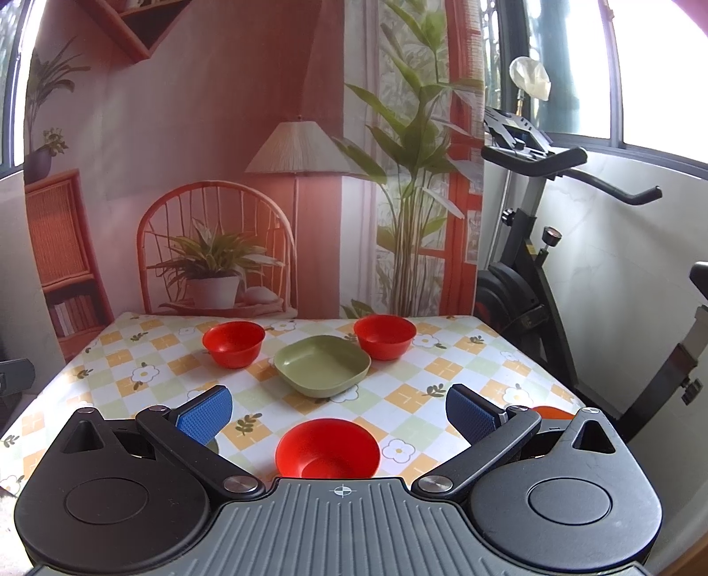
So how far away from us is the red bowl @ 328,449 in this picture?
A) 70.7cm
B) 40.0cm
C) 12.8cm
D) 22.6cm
B) 40.0cm

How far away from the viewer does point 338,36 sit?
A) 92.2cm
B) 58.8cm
B) 58.8cm

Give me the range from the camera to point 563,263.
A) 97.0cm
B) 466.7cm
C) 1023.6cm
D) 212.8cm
A) 97.0cm

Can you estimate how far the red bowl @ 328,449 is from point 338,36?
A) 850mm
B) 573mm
A) 850mm

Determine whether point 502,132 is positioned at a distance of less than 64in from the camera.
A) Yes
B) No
A) Yes

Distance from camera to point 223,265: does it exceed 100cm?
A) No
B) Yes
A) No

